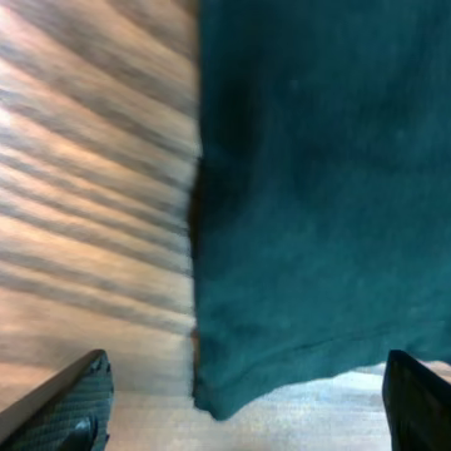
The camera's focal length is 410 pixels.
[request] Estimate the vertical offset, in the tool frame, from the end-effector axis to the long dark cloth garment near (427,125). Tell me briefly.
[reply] Shift 51 mm up.
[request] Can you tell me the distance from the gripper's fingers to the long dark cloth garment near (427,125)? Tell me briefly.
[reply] Approximately 73 mm.
